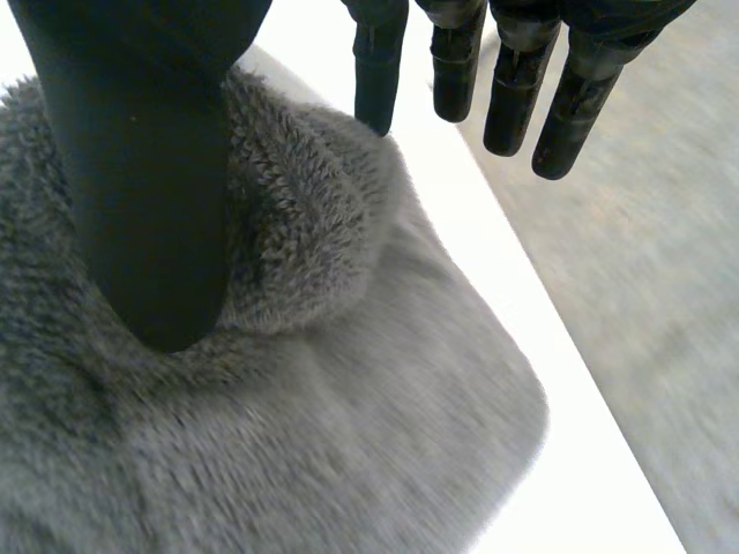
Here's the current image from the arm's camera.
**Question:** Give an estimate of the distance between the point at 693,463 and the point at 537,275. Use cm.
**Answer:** around 29.6 cm

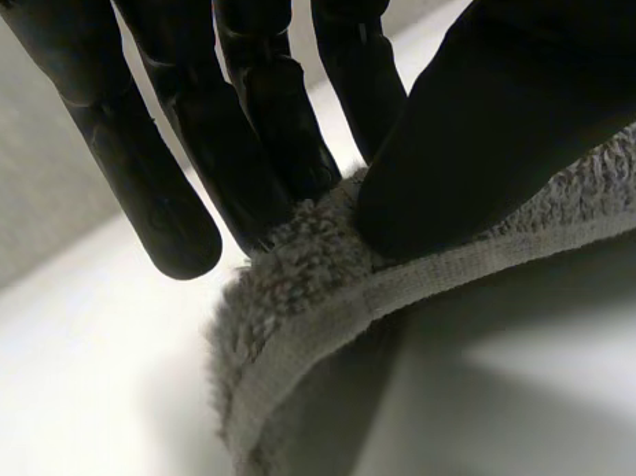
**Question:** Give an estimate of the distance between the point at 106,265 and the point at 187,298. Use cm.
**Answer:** around 13.4 cm

